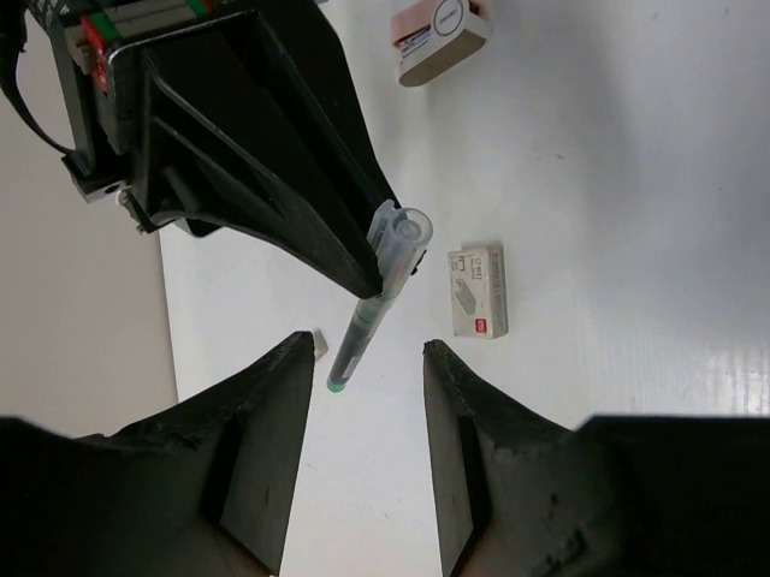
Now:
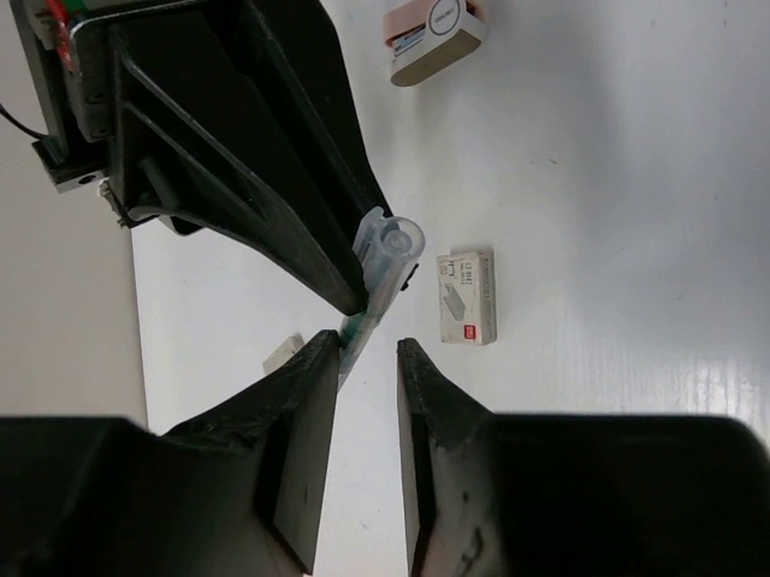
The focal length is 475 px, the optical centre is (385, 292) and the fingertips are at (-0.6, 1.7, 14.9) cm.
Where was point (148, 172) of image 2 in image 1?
[170, 179]
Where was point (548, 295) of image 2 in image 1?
[557, 286]
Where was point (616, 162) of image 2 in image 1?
[622, 155]
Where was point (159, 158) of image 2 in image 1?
[181, 165]
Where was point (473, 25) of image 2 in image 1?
[477, 25]
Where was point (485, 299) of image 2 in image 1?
[495, 294]
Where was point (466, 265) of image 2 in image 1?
[476, 260]
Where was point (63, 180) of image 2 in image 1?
[90, 191]
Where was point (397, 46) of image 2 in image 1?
[404, 47]
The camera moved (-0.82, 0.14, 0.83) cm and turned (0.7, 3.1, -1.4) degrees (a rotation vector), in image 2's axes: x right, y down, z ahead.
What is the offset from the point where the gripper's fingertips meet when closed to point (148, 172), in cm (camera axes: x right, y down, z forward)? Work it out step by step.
Same point in image 1: (170, 179)
Lens distortion: small
Corrected for the turn = (170, 179) rotated by (-0.7, -3.1, 1.4) degrees = (142, 177)
Disparity in x = 142 − 148 = -6 px, too small to triangulate
Depth ≈ 15.1 cm
Right of the camera = (x − centre x) × depth / focal length = (148 − 385) × 15.1 / 475 = -7.5 cm
Down from the camera = (y − centre y) × depth / focal length = (172 − 292) × 15.1 / 475 = -3.8 cm
Offset = (right, down, depth) − fingertips = (-7.5, -3.8, 15.1) − (-0.6, 1.7, 14.9) = (-6.9, -5.5, 0.2) cm
Between the fingers? no
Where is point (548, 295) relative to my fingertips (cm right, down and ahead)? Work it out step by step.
Same point in image 1: (557, 286)
Lens distortion: small
Corrected for the turn = (557, 286) rotated by (-0.7, -3.1, 1.4) degrees = (528, 296)
Disparity in x = 528 − 548 = -20 px
Pixels from centre = 528 − 385 = 143 px
Depth = (focal length × move right − pixels from centre × move ahead) / disparity = (475 × (-0.82) − 143 × 0.83) / (-20) = (-389.5 − 118.69) / (-20) = -508.19 / (-20) = 25.4 cm
Right of the camera = (x − centre x) × depth / focal length = (548 − 385) × 25.4 / 475 = 8.7 cm
Down from the camera = (y − centre y) × depth / focal length = (295 − 292) × 25.4 / 475 = 0.2 cm
Offset = (right, down, depth) − fingertips = (8.7, 0.2, 25.4) − (-0.6, 1.7, 14.9) = (9.3, -1.5, 10.5) cm
Between the fingers? no
